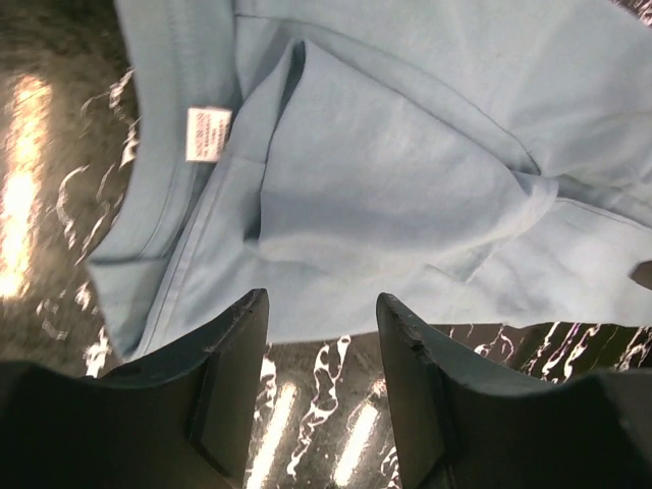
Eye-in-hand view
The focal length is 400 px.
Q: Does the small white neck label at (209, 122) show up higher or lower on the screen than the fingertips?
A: higher
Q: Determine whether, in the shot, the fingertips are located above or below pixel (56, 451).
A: above
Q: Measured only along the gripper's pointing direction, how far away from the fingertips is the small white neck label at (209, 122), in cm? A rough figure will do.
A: 8
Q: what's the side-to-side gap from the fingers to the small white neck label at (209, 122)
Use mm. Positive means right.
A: -54
